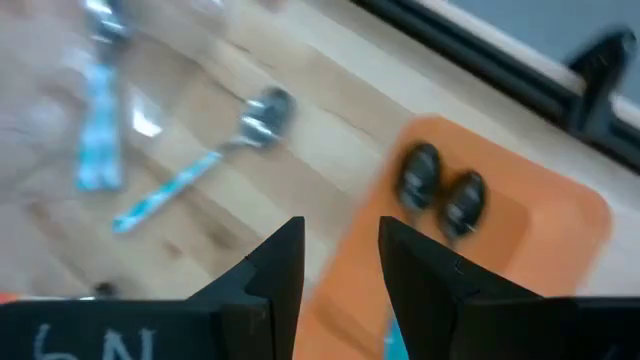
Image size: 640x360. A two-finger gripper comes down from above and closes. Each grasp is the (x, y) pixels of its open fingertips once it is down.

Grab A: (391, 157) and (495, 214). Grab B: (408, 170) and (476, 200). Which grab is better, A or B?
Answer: A

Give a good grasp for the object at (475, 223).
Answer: [[388, 164], [491, 222]]

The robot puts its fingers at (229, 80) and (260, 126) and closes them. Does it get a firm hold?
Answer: No

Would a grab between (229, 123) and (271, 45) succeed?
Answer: No

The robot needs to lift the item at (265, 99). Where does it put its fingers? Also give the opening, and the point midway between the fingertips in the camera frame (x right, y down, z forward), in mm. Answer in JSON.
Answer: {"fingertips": [[253, 100], [286, 147]], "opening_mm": 55, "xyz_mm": [-43, -47, 287]}

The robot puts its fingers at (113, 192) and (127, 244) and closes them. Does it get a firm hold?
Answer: No

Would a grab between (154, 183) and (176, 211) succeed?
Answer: Yes

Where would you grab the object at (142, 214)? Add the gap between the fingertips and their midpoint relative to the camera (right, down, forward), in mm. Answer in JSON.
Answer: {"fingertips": [[156, 182], [174, 211]], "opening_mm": 34, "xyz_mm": [-141, 18, 300]}

